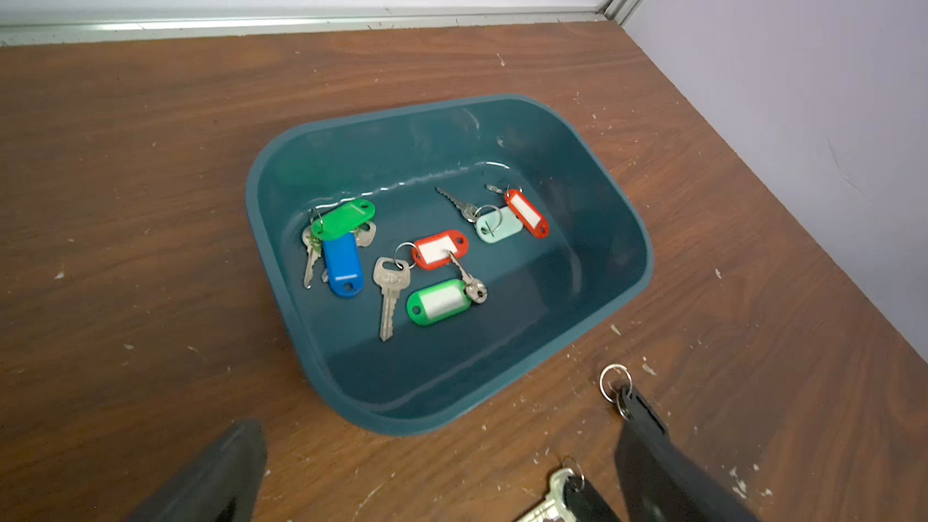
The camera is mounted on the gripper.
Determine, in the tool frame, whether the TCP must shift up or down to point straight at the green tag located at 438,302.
In the tool frame, pointing straight at the green tag located at 438,302 requires the gripper to move down.
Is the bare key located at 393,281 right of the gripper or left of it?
Left, I think.
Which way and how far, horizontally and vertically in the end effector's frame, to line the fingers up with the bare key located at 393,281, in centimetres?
The sideways and vertical offset from the gripper's axis to the bare key located at 393,281 is 2.7 centimetres to the left and 6.5 centimetres down.
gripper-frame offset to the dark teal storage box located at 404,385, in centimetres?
It's 1.7 centimetres to the left, 10.0 centimetres down and 9.7 centimetres forward.
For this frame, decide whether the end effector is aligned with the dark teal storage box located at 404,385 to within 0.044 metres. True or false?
False
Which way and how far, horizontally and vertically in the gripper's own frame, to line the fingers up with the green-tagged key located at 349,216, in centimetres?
To line the gripper up with the green-tagged key located at 349,216 in its own frame, it should move 5.8 centimetres to the left and 3.0 centimetres down.
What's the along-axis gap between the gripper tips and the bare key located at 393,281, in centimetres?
Around 14.6 centimetres to go.
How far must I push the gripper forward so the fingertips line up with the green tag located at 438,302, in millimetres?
About 139 millimetres along the axis.
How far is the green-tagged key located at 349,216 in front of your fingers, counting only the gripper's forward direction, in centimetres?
Still 16.9 centimetres.
